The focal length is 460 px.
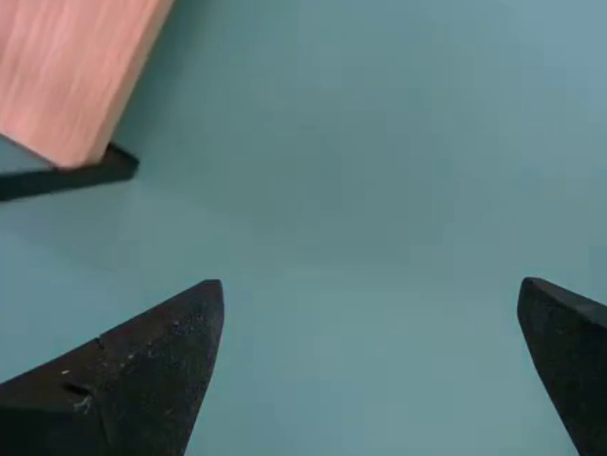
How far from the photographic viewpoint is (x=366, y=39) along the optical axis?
0.693ft

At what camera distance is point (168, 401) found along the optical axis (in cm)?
8.2

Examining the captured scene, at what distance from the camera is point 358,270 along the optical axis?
0.755 ft

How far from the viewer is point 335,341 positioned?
0.781 feet

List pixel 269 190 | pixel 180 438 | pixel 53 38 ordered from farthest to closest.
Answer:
pixel 269 190, pixel 53 38, pixel 180 438

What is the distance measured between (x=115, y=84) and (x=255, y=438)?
0.19m

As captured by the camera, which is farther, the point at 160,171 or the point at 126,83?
the point at 160,171

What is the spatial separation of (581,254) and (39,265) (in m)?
0.28

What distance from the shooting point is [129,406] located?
0.07m

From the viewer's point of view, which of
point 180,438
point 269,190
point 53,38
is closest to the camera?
point 180,438

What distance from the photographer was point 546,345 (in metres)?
0.09

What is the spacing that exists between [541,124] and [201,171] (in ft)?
0.55

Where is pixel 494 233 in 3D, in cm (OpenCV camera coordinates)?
(9.5, 0.3, 21.9)

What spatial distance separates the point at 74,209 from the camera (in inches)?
9.53

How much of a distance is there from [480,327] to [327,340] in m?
0.08

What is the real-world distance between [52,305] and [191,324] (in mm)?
199

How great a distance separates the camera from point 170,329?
8.2 centimetres

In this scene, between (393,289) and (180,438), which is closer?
(180,438)

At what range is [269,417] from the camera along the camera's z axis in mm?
249

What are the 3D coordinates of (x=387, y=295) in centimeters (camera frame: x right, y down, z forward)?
(4.4, 3.4, 23.1)

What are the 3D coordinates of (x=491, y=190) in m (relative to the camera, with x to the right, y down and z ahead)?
(0.092, -0.019, 0.216)

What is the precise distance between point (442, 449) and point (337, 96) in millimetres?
195
